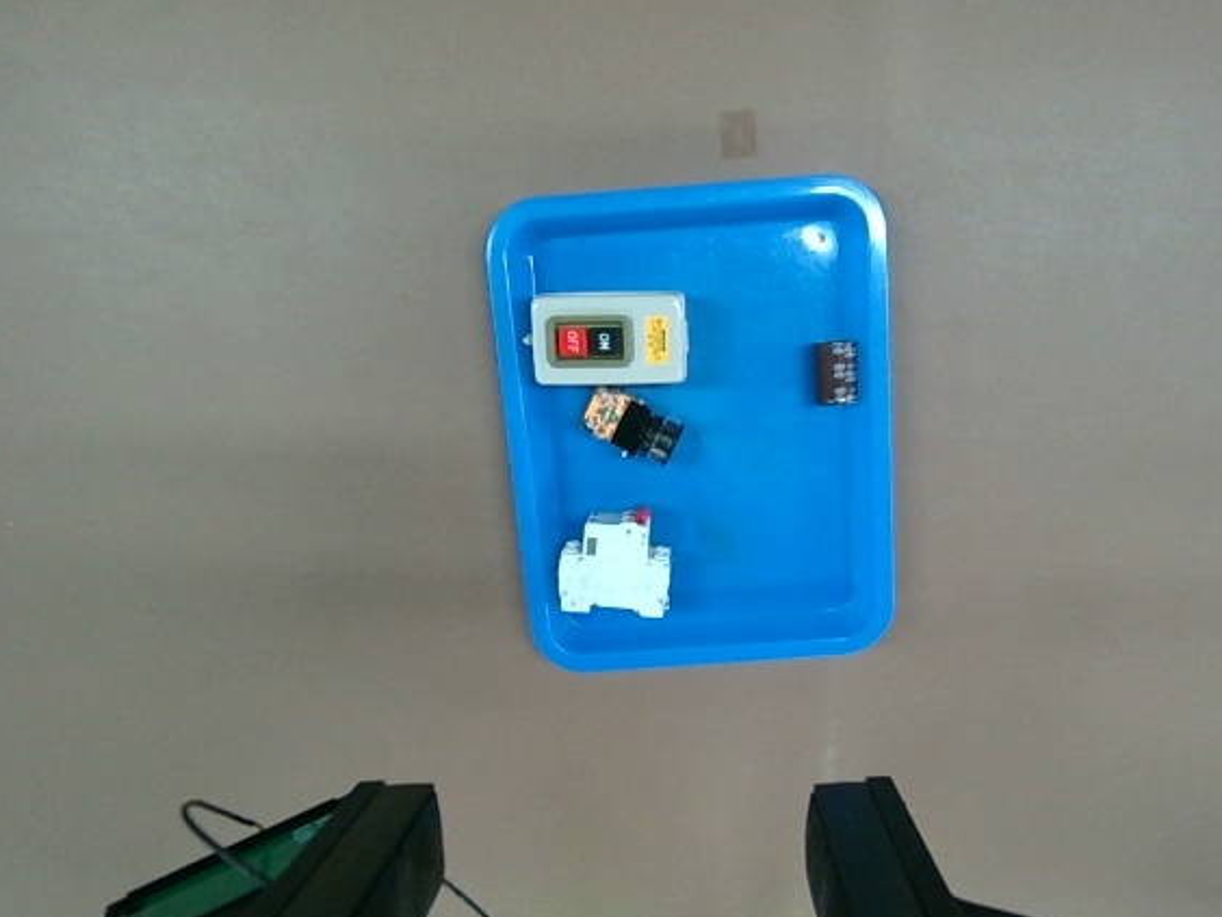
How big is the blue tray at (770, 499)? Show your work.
Actual size: about 33.1 cm
Opposite edges: (682, 188), (717, 661)
Size in the image = sqrt((717 - 682)^2 + (661 - 188)^2) = 474 px
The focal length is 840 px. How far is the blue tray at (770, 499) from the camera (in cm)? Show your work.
Distance from the camera = focal length * actual size / size in the image = 840 * 33.1 / 474 = 58.7 cm
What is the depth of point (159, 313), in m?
0.59
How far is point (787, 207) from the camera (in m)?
0.56
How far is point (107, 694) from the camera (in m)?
0.66
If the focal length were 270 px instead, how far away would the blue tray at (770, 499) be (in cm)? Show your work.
Distance from the camera = focal length * actual size / size in the image = 270 * 33.1 / 474 = 18.9 cm
